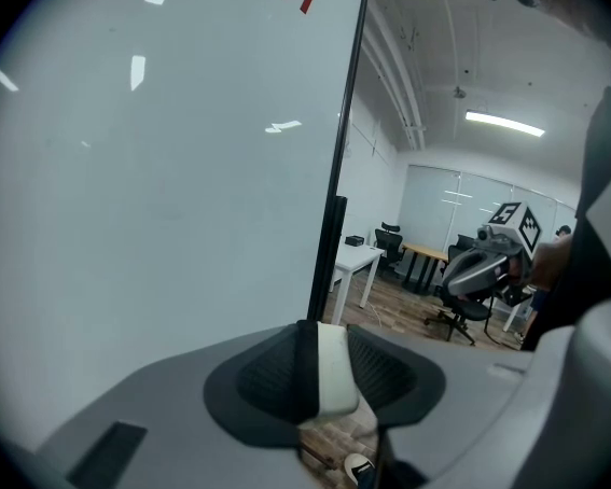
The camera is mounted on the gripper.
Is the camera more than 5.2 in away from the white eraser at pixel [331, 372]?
nope

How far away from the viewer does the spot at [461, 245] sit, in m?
1.440 m

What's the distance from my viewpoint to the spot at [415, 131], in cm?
225.9 cm

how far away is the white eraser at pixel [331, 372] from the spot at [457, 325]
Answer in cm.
230.2 cm

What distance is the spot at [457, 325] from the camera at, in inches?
52.1 in

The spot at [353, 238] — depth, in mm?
1774 mm

